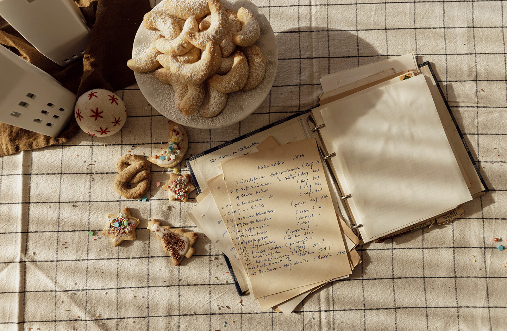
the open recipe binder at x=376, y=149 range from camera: 46.2 cm.
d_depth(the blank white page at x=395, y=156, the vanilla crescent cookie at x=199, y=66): 9.5 cm.
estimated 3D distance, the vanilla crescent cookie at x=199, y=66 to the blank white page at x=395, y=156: 27.6 cm.
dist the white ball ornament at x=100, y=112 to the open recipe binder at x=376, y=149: 35.7 cm.
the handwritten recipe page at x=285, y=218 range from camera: 47.1 cm.
